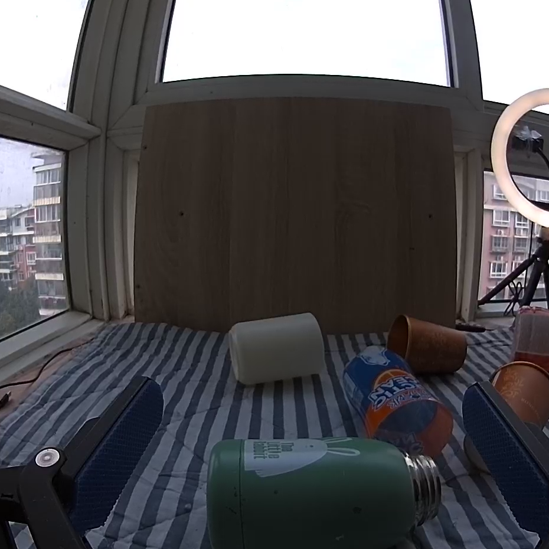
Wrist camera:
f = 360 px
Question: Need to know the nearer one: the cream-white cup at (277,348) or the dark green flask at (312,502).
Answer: Pretty sure it's the dark green flask.

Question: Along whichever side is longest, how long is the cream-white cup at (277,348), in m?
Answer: It's 0.104 m long.

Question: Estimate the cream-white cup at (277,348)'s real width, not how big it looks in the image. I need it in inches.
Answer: Probably around 2.8 in.

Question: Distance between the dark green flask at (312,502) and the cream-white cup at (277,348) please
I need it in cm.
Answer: It's about 24.5 cm.

